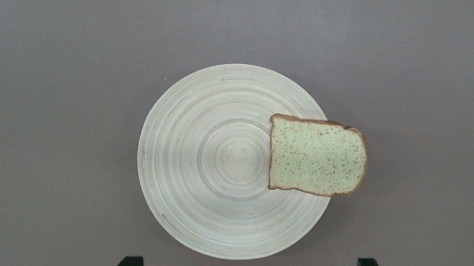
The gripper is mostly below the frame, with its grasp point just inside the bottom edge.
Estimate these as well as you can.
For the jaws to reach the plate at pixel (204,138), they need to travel 3.9 in to the left, 0.5 in up and 15.5 in forward.
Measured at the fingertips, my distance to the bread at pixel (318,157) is 14.2 in.
